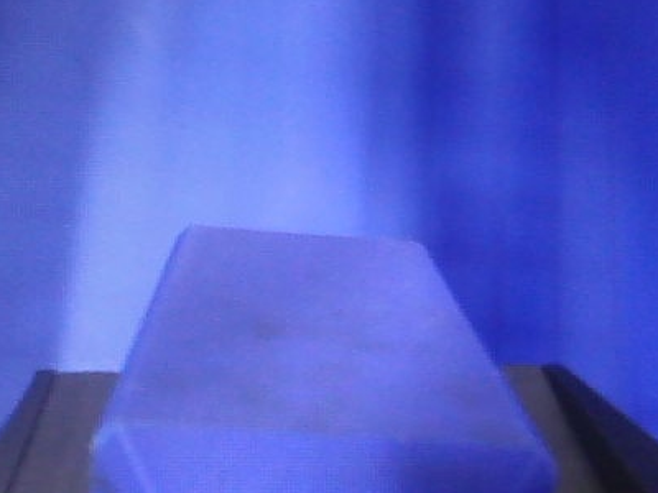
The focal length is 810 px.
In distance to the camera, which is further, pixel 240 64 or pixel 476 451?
pixel 240 64

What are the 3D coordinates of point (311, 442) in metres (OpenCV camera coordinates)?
(-0.002, 0.017, 0.072)

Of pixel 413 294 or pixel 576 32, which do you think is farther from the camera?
pixel 576 32

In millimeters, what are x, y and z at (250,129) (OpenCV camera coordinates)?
(-36, -54, 372)

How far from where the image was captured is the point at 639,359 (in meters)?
0.37

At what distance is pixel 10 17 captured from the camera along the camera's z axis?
0.36m

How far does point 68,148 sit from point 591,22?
264mm

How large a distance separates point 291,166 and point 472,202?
0.283ft

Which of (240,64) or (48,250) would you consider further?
(240,64)

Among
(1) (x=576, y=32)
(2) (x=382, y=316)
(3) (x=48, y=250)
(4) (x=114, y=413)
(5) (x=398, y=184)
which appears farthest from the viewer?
(1) (x=576, y=32)

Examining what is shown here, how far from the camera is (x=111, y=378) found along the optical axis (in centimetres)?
10.1

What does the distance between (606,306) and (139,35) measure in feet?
0.82

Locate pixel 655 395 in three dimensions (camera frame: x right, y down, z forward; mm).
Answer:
(138, 63, 356)

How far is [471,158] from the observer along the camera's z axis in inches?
15.21

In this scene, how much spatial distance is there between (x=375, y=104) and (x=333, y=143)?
0.097 ft

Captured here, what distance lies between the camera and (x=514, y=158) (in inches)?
15.34

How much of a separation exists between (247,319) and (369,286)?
0.02m

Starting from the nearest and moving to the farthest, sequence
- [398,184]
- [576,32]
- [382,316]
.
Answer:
[382,316] → [398,184] → [576,32]

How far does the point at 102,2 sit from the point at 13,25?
4.1 cm

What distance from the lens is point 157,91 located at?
0.37 meters

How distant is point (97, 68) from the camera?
366 millimetres

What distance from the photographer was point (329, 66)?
1.263 feet

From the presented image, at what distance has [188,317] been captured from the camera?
0.09 metres
